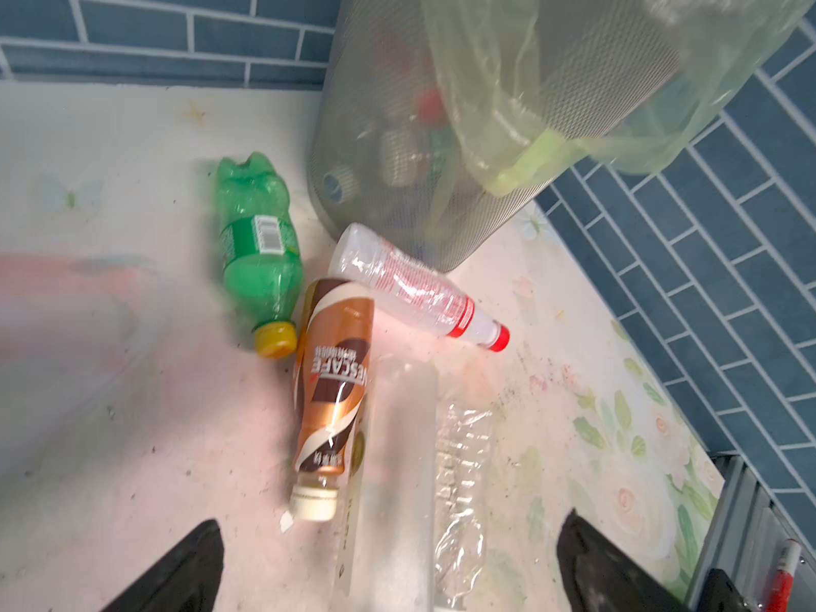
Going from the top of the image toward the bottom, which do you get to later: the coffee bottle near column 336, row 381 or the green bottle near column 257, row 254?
the coffee bottle

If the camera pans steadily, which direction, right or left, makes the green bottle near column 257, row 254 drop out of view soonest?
right

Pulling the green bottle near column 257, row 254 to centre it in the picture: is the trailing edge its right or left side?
left

